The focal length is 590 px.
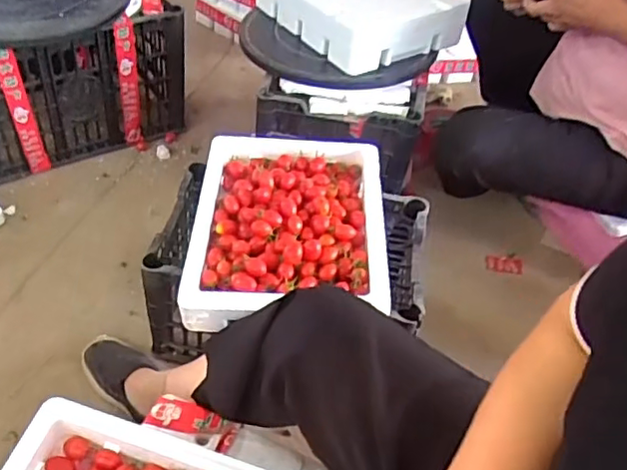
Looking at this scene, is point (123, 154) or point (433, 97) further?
point (433, 97)

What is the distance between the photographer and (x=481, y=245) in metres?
1.256

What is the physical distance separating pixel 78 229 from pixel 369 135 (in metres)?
0.576

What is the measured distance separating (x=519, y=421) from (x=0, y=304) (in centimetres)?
87.4

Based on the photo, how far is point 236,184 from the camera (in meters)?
0.879

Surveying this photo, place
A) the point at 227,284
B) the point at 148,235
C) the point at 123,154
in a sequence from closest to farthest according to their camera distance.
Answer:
1. the point at 227,284
2. the point at 148,235
3. the point at 123,154

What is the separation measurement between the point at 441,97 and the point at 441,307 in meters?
0.688

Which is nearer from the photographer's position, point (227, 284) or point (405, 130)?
point (227, 284)

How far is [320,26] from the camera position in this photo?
1089mm

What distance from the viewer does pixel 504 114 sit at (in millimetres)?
1041

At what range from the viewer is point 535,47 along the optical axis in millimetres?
1186

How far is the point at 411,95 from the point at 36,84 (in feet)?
2.328

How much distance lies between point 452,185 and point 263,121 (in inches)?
17.55

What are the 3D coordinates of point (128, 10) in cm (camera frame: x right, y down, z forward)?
(-37.1, -44.6, 115.1)

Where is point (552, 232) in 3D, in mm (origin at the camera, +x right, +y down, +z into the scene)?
(451, -2, 1227)

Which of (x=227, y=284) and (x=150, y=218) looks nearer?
(x=227, y=284)

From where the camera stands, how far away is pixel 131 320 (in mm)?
991

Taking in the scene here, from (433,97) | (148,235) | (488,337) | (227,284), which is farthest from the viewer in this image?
(433,97)

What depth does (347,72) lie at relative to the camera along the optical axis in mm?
1074

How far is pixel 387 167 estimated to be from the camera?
3.686ft

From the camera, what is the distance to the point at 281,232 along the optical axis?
80.0 cm

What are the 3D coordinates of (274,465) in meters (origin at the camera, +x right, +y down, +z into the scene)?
(-0.044, 0.252, 0.630)

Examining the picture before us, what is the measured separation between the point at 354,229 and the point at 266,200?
0.135 metres
